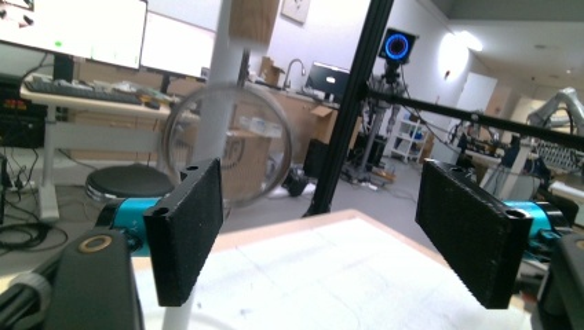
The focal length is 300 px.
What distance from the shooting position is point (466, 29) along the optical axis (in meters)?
5.393

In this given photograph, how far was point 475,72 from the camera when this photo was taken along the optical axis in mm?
5642

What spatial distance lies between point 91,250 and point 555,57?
22.542 ft

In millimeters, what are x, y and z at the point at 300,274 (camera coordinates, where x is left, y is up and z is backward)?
(-15, -182, -497)

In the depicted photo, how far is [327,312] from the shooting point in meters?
0.424

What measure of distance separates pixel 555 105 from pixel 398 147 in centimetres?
340.1

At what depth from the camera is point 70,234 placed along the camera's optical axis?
1466 mm

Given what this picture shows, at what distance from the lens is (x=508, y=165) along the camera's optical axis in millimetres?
3352

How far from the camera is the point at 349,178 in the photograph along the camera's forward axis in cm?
402.6

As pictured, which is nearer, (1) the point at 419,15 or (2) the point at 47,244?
(2) the point at 47,244

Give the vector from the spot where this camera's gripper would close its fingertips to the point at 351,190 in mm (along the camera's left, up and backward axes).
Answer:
(-717, -301, -3534)

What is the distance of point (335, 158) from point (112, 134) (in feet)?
4.529

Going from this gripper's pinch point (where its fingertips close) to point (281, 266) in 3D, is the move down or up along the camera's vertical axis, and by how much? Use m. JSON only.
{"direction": "down", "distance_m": 0.163}

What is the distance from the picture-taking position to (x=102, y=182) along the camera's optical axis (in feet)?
3.547

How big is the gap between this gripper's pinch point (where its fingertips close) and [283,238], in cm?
50.3

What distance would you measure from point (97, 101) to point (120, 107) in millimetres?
101

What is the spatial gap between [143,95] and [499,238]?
1887mm

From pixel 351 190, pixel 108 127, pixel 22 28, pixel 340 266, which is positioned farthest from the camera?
pixel 351 190

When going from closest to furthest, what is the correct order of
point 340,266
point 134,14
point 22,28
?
point 340,266 → point 22,28 → point 134,14

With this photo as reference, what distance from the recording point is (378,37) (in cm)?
143.5

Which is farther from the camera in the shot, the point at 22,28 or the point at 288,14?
the point at 288,14

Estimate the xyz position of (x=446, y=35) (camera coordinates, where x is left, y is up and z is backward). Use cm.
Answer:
(-275.2, 232.0, -528.1)

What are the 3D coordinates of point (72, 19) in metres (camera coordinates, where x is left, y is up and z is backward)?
(1.045, 0.692, -1.409)

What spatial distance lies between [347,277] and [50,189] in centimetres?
189.1

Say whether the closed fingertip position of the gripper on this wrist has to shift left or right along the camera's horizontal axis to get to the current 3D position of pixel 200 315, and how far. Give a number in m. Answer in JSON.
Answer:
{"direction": "left", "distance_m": 0.116}

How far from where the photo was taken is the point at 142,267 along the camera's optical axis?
16.16 inches

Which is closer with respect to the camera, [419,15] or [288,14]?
[288,14]
